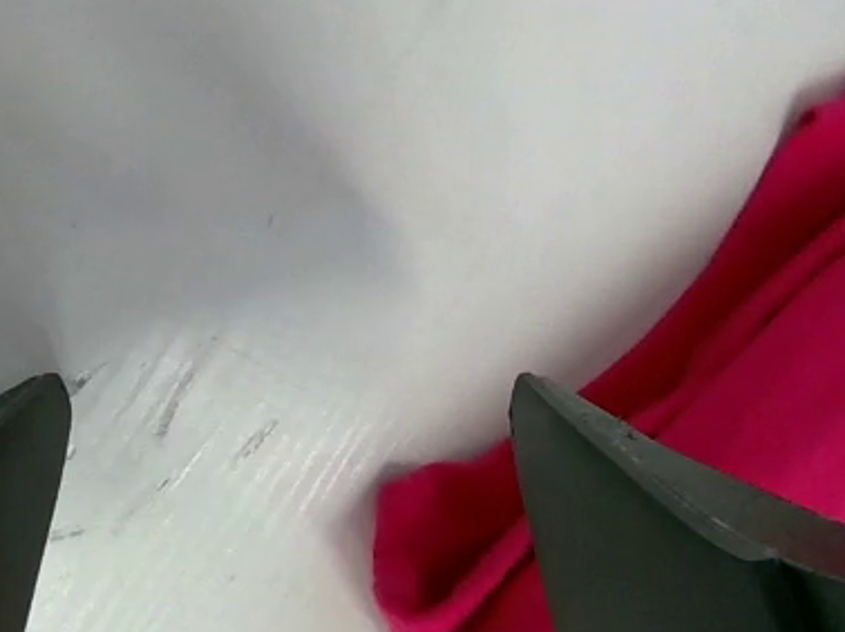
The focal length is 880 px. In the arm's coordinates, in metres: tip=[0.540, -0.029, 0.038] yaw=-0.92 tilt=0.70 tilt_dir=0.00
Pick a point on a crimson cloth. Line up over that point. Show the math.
Crimson cloth: at (810, 371)
Spot straight below the gripper: (235, 349)
Error right in the image ≈ 0.119 m
Error up in the image ≈ -0.012 m
Image right, in the arm's axes = (cos(yaw), sin(yaw)) = (cos(-0.92), sin(-0.92)) = (0.606, -0.796)
Image up, in the arm's axes = (-sin(yaw), cos(yaw)) = (0.796, 0.606)
Move = error right * image right + error up * image up = 0.119 * (0.606, -0.796) + (-0.012) * (0.796, 0.606) = (0.063, -0.102) m
Goal = tip + move = (0.540, -0.029) + (0.063, -0.102) = (0.603, -0.131) m
Distance to move = sqrt(0.063^2 + (-0.102)^2) = 0.120 m
Lined up before moving (within 0.02 m)? 0.120 >= 0.02, so no
